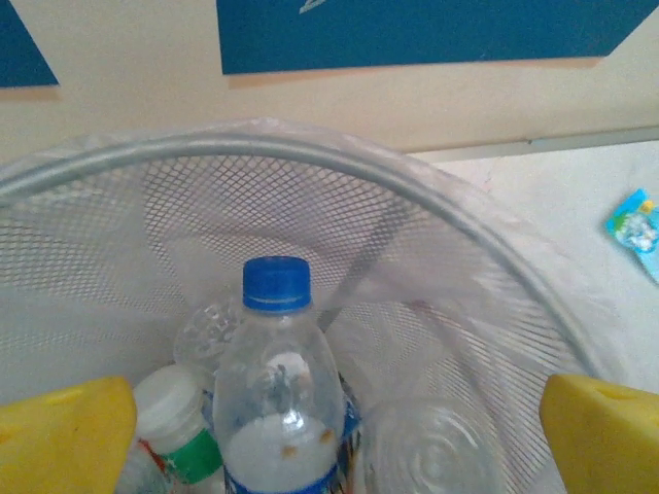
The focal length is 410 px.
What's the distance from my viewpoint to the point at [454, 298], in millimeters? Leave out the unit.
166
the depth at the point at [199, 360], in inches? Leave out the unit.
9
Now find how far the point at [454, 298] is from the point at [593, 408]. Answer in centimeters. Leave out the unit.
9
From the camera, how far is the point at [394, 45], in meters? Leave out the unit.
0.35
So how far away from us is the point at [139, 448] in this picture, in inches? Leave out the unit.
9
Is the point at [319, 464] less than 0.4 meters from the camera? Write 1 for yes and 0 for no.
1
